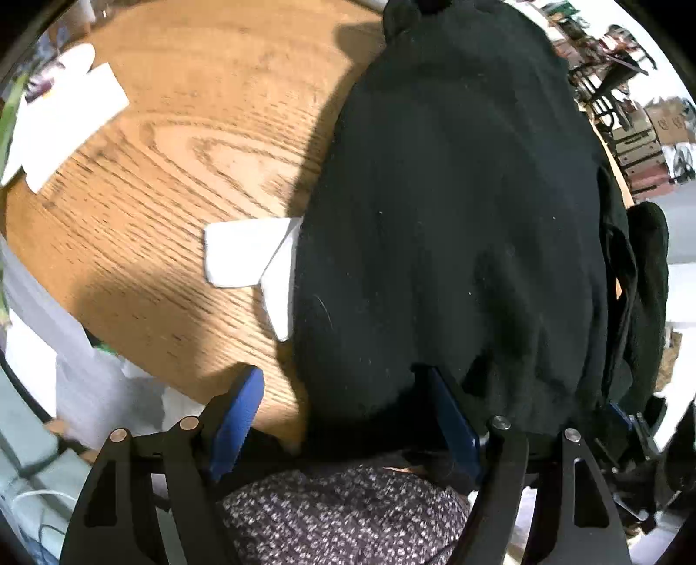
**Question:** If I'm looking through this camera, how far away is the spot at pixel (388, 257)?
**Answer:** It's roughly 107 mm from the lens.

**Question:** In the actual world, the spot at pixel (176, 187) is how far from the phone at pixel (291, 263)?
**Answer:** I can't spot any phone.

